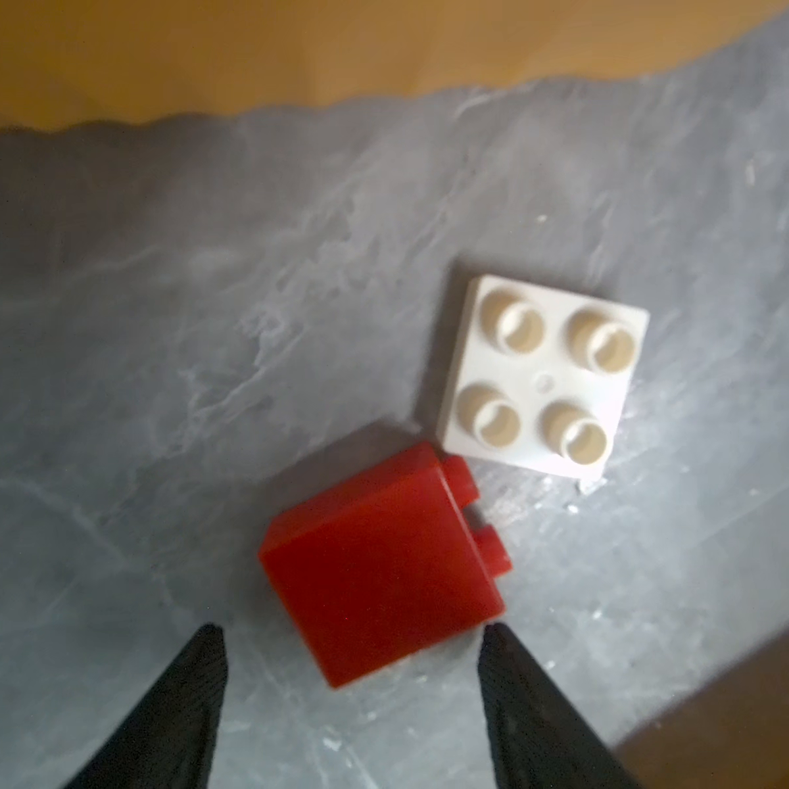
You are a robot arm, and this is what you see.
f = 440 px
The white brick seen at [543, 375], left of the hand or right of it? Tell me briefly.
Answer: Right, judging by the image.
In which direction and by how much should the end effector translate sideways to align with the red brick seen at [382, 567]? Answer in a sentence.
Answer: It's 0.005 m right.
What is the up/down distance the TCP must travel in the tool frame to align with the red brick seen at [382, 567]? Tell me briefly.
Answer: About 0.023 m up.
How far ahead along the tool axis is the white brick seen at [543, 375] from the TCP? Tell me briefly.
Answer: 0.013 m more.
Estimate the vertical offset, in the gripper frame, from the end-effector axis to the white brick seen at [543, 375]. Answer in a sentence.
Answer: Shift 0.054 m up.
